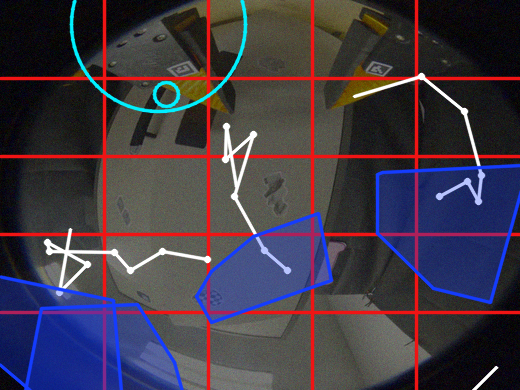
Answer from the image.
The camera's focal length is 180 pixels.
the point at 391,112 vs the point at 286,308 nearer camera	the point at 286,308
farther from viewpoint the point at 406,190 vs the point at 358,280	the point at 358,280
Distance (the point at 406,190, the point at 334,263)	69 cm
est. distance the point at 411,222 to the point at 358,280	58 cm
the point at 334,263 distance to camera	95 cm
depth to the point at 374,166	81 cm
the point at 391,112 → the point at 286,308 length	120 cm
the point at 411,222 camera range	74 cm
